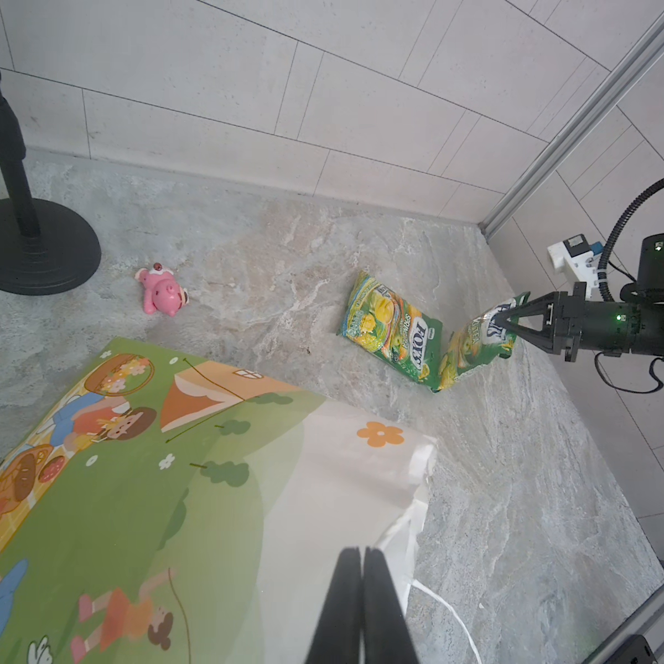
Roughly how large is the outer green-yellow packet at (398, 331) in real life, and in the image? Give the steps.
Actual size ≈ 17.0 cm
Edges: (348, 300), (438, 357)
Size in the image = √((438 - 348)² + (357 - 300)²) = 107 px
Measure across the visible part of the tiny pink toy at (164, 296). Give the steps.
Actual size ≈ 6.1 cm
Edges: (155, 262), (169, 315)
Size in the image = √((169 - 155)² + (315 - 262)²) = 55 px
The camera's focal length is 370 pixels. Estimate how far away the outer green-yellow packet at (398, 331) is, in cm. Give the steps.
Distance = focal length · actual size / size in the image = 370 · 17.0 / 107 = 58.8 cm
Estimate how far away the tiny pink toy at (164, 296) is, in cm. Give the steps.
Distance = focal length · actual size / size in the image = 370 · 6.1 / 55 = 41.0 cm
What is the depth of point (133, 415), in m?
0.260
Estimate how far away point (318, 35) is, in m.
0.465
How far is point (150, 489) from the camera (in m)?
0.207
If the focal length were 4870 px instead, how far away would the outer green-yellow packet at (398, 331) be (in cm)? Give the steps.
Distance = focal length · actual size / size in the image = 4870 · 17.0 / 107 = 773.7 cm
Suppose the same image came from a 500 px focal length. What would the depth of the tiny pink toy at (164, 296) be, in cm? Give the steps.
Distance = focal length · actual size / size in the image = 500 · 6.1 / 55 = 55.5 cm
